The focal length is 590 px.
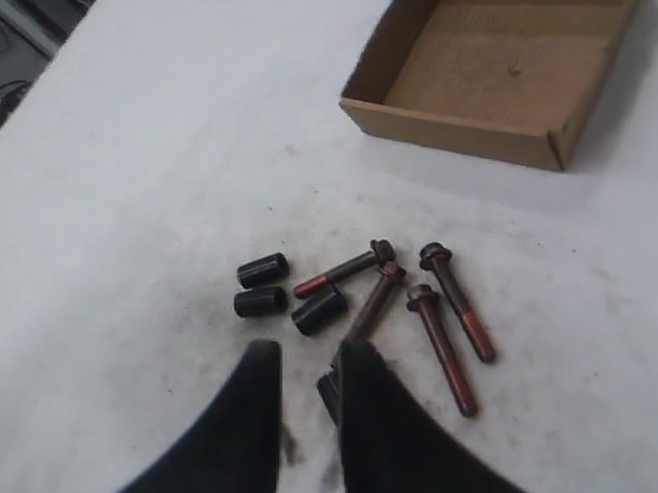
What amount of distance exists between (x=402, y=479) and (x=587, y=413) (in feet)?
0.843

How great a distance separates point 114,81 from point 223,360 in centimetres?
40.2

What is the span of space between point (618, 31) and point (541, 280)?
155mm

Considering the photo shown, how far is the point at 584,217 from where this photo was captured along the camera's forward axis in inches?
13.32

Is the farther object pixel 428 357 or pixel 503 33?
pixel 503 33

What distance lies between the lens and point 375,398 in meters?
0.093

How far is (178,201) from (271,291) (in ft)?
0.527

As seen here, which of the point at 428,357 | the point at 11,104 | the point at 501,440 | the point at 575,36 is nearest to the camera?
the point at 501,440

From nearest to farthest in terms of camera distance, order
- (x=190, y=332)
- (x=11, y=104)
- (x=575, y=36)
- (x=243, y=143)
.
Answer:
(x=575, y=36) → (x=190, y=332) → (x=243, y=143) → (x=11, y=104)

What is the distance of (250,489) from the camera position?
0.069 metres

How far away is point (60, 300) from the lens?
1.717 feet

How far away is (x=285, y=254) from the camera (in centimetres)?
42.7

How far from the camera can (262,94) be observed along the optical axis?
52.3 cm

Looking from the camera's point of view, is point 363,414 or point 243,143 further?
point 243,143

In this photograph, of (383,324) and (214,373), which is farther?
(214,373)

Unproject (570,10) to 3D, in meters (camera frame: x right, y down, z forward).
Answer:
(0.165, -0.162, 0.403)

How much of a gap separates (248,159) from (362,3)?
0.570 ft

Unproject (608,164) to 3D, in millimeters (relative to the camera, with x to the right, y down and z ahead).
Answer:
(161, -48, 346)

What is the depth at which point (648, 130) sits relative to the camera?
1.127 feet

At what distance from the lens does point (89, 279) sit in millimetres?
518

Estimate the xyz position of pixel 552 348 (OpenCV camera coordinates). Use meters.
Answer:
(0.116, 0.053, 0.315)

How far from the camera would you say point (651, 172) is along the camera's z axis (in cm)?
33.2

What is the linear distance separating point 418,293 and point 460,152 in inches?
4.26
